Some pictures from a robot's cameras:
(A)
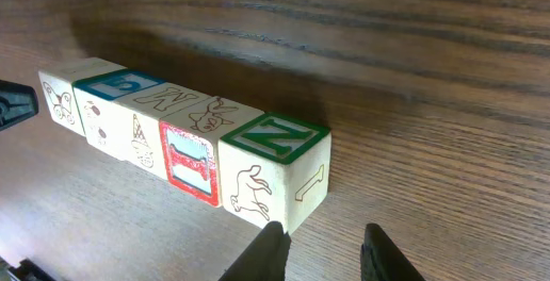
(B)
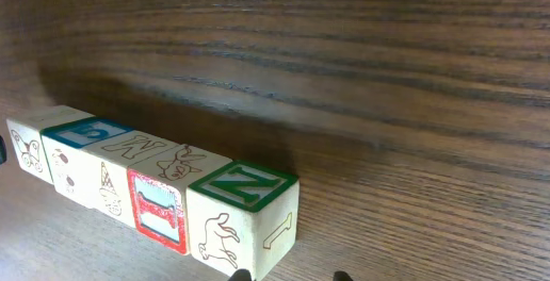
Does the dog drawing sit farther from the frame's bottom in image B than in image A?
no
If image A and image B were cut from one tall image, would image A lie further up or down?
down
